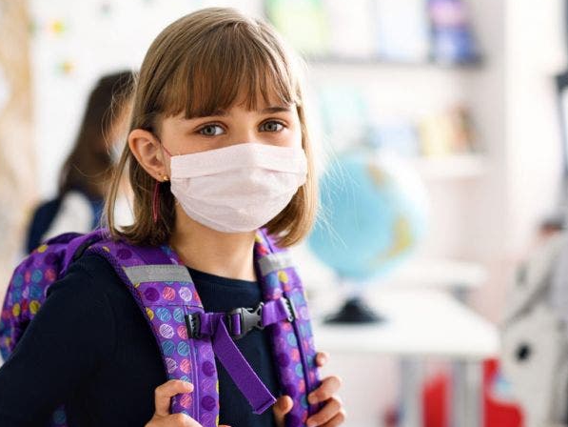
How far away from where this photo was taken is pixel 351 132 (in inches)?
141

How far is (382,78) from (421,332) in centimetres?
190

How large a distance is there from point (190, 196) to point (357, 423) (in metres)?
3.26

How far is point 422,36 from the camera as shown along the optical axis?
12.5 feet

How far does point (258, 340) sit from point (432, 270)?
230 centimetres

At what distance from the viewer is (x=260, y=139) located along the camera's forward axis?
37.4 inches

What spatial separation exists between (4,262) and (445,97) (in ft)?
7.41

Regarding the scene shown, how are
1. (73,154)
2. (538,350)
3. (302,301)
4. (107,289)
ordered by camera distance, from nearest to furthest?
1. (107,289)
2. (302,301)
3. (538,350)
4. (73,154)

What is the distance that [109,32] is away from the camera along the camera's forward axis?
3.07 meters

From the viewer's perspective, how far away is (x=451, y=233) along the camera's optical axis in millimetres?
4062

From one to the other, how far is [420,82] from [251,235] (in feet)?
9.86

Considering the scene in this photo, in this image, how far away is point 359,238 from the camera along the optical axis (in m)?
2.12

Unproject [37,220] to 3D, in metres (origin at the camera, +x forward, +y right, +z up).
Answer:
(1.99, -0.62, -0.02)

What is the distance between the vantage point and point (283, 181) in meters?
0.97

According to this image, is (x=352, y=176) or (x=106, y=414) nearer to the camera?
(x=106, y=414)

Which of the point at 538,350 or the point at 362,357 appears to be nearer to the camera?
the point at 538,350

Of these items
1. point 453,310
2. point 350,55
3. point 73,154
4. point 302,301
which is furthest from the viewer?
point 350,55

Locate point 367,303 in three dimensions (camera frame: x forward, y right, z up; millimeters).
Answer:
(2364, 245, -264)

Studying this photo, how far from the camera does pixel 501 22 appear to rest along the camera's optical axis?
378 cm

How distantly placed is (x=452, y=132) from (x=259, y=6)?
1128 mm

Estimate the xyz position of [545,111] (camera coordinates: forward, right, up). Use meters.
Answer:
(3.87, 1.24, 0.49)

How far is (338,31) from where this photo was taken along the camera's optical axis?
364cm
